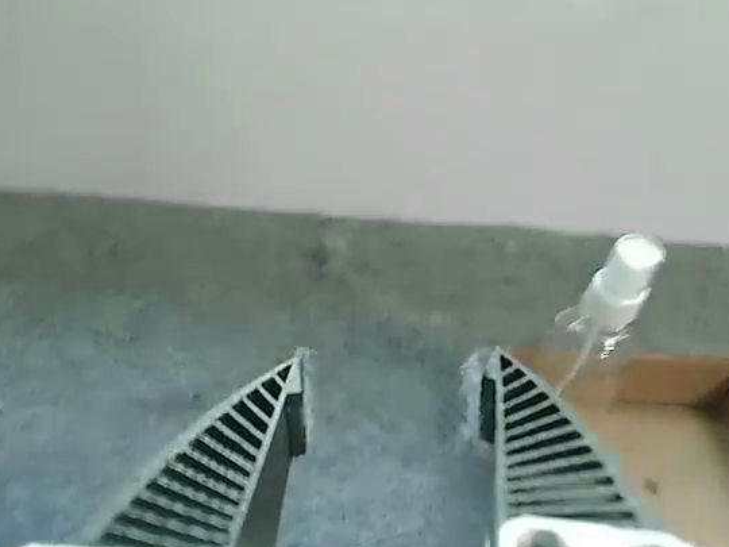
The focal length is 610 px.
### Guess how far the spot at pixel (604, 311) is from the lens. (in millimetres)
approx. 272 mm

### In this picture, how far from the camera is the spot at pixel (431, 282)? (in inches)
approx. 17.0 in

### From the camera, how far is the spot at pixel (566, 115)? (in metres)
approx. 0.448 m

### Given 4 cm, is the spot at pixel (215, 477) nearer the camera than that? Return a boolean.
false

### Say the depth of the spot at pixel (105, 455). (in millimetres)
approx. 308 mm

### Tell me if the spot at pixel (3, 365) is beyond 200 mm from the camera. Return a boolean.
true

